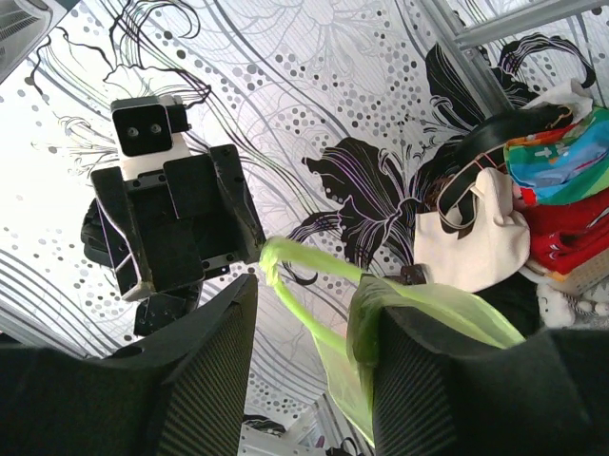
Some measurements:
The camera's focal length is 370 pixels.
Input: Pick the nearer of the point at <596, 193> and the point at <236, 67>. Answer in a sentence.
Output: The point at <596, 193> and the point at <236, 67> differ in depth, and the closer of them is the point at <596, 193>.
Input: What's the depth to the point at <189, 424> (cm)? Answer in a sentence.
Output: Along the camera's viewing axis, the point at <189, 424> is 6.9 centimetres out.
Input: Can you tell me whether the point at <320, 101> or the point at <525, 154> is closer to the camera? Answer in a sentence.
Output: Of the point at <320, 101> and the point at <525, 154>, the lower depth value goes to the point at <525, 154>.
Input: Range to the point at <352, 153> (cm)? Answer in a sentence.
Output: Along the camera's viewing axis, the point at <352, 153> is 82.0 centimetres out.
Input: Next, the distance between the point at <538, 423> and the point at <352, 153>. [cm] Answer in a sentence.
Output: The segment joining the point at <538, 423> and the point at <352, 153> has a length of 81.1 centimetres.
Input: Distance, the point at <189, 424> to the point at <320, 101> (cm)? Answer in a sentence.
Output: Measured in 3D, the distance from the point at <189, 424> to the point at <320, 101> is 76.8 centimetres.
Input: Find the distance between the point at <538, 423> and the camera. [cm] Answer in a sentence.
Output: Looking through the camera, the point at <538, 423> is about 3.7 centimetres away.
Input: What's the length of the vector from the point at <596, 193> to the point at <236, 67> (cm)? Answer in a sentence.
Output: The estimated distance from the point at <236, 67> to the point at <596, 193> is 67.7 centimetres.
